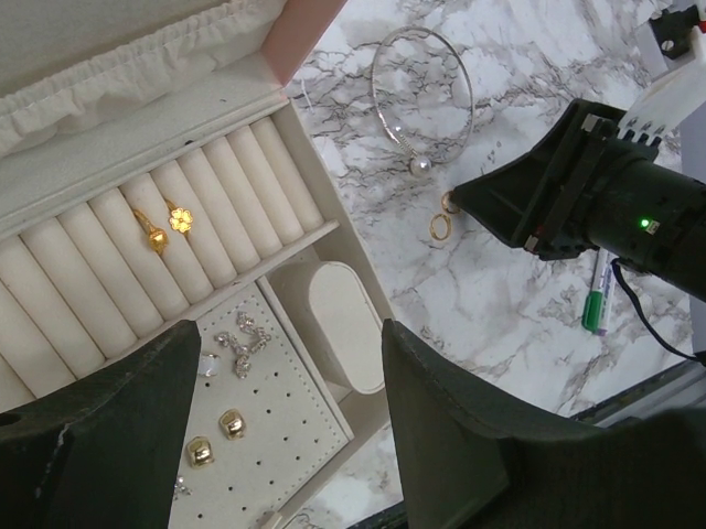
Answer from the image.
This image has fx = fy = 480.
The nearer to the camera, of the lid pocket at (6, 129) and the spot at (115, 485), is the spot at (115, 485).
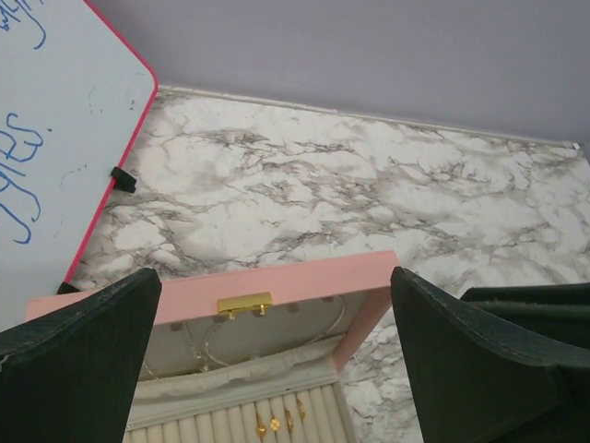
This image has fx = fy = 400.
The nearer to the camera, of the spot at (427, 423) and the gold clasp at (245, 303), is the spot at (427, 423).
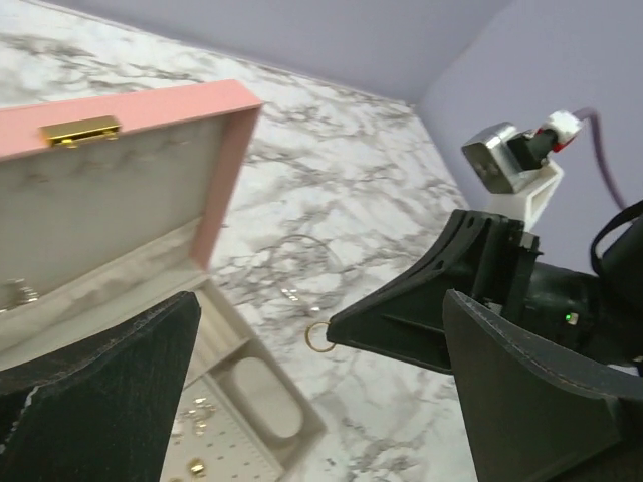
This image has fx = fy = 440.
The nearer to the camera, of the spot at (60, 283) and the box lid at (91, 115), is the box lid at (91, 115).
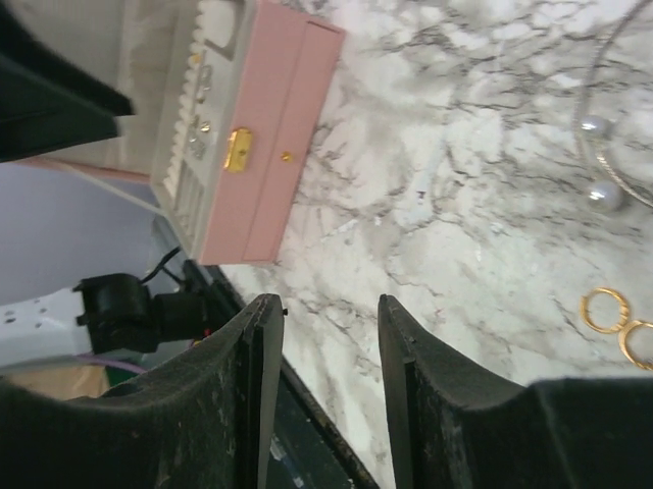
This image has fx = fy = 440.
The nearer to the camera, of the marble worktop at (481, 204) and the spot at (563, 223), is the spot at (563, 223).
